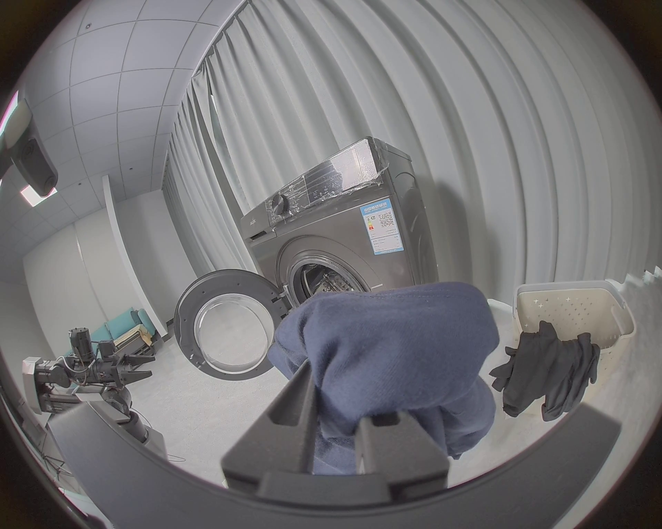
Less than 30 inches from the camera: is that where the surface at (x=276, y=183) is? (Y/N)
N.
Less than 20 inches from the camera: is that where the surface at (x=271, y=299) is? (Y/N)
N.
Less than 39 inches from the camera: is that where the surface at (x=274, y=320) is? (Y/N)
Y.
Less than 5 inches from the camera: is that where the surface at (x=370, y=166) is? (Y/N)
N.
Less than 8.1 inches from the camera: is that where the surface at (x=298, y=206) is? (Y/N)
N.
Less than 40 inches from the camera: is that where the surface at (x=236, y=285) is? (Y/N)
Y.
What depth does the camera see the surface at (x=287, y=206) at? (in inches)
Approx. 18.7 inches.
